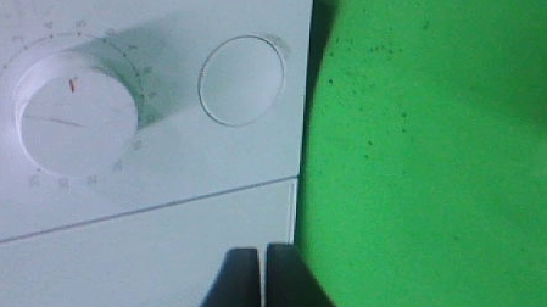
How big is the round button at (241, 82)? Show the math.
True size ≈ 3.4 cm
Edge pixels: (241, 37), (241, 124)
Size in pixels = 124 - 37 = 87 px
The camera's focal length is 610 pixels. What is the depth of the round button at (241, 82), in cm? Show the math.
Distance from the camera = focal length × true size / size in pixels = 610 × 3.4 / 87 = 23.8 cm
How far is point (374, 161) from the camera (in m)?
0.220
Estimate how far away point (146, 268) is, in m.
0.242
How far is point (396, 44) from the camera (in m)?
0.205
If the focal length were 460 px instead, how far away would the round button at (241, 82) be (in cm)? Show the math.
Distance from the camera = focal length × true size / size in pixels = 460 × 3.4 / 87 = 18.0 cm
